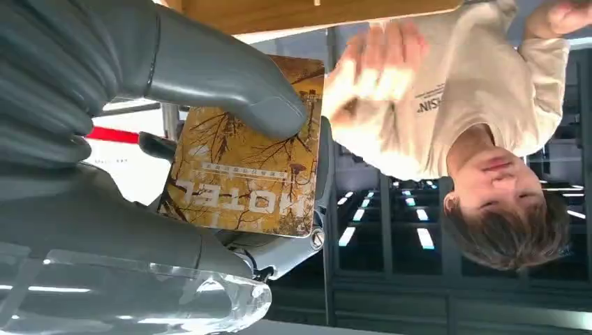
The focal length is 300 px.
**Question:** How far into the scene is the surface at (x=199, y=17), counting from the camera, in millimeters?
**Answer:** 215 millimeters

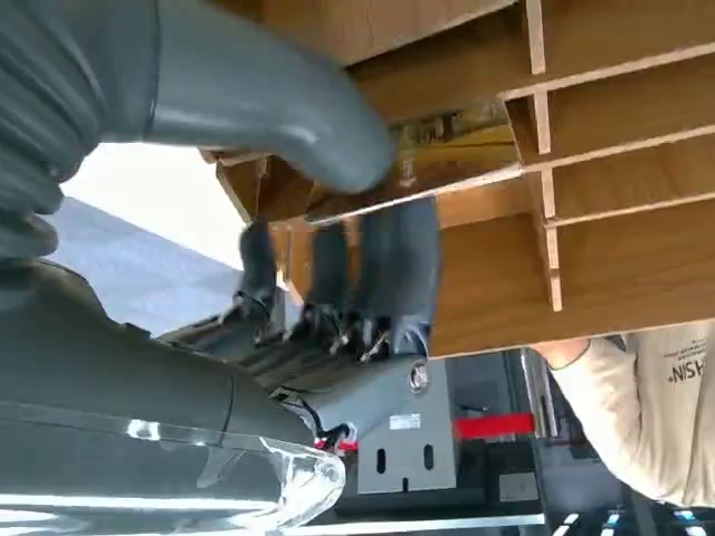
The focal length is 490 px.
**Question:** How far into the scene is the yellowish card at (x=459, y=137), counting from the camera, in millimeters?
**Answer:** 123 millimeters

